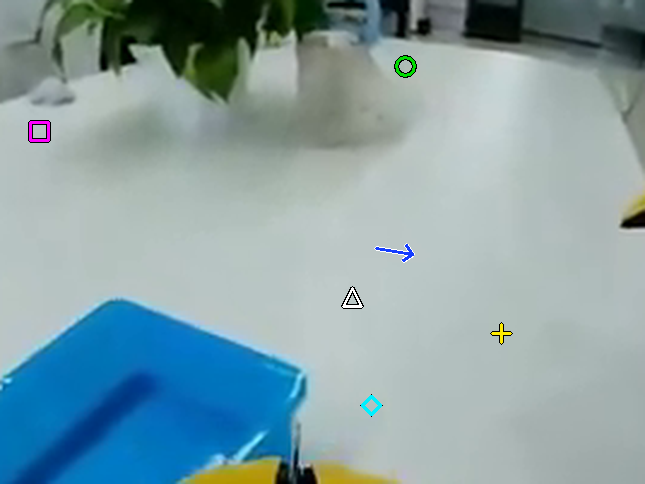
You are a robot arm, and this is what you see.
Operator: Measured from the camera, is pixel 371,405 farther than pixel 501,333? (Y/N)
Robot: N.
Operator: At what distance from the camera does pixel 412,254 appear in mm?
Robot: 410 mm.
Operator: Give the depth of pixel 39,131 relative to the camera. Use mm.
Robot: 704 mm.
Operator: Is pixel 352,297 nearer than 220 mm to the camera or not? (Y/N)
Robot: N.
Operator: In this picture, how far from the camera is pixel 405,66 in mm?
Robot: 1138 mm.
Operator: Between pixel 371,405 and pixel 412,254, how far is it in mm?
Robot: 167 mm.
